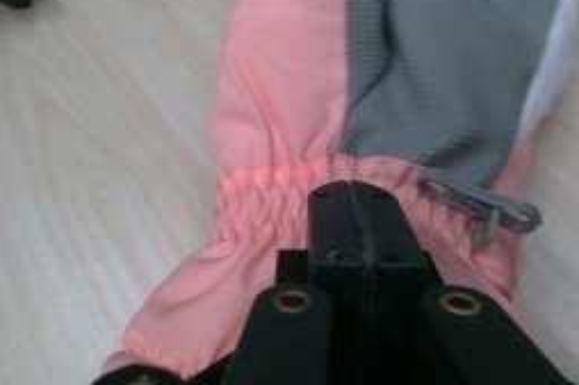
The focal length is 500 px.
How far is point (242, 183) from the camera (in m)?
0.145
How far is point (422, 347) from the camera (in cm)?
6.9
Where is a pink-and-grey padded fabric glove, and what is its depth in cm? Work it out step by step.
Position in the image: (397, 64)
Endpoints: (215, 116), (526, 178)
Size in pixels = √((526 − 215)² + (178 − 116)²) = 317 px
Physical size ≈ 9.7 cm
Distance from the camera = focal length × physical size / size in pixels = 500 × 9.7 / 317 = 15.3 cm
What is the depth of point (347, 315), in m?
0.078
